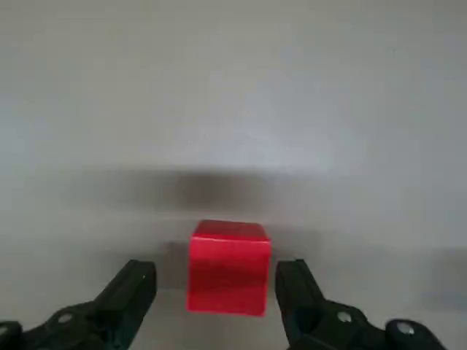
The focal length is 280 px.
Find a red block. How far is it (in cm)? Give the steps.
Location: (230, 267)
Edge pixels: (188, 264), (268, 270)
Size in pixels = √((268 - 188)² + (270 - 264)²) = 80 px
True size ≈ 4.9 cm
Depth = focal length · true size / size in pixels = 280 · 4.9 / 80 = 17.1 cm
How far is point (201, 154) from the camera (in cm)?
21.5
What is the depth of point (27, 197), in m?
0.214
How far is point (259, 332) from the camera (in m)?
0.219
